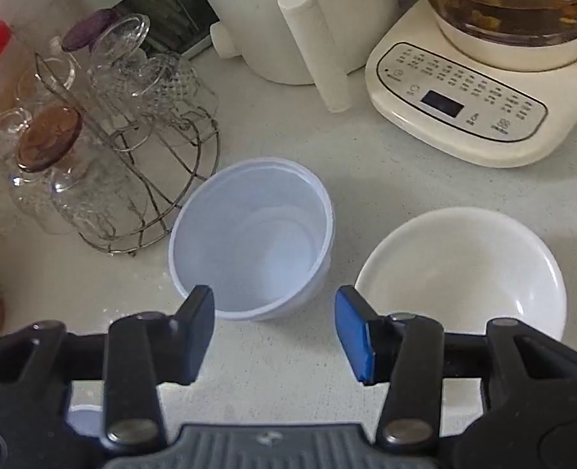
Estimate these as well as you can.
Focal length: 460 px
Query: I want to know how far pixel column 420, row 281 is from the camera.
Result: Approximately 279 mm.
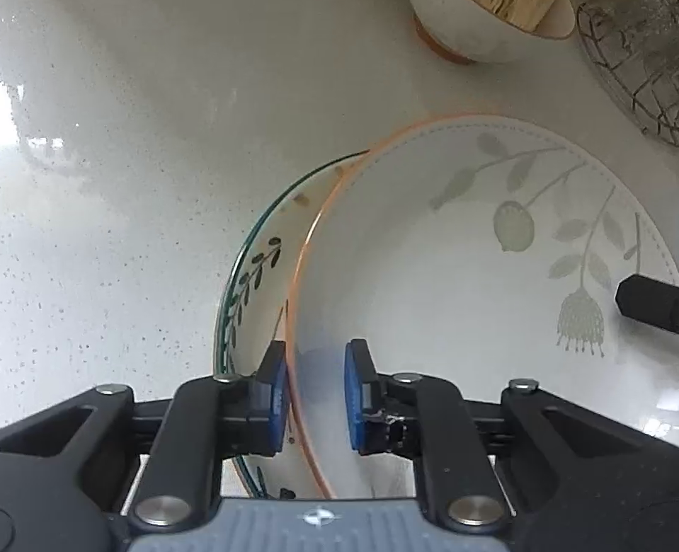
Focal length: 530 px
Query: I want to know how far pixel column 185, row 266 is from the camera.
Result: Approximately 211 mm.
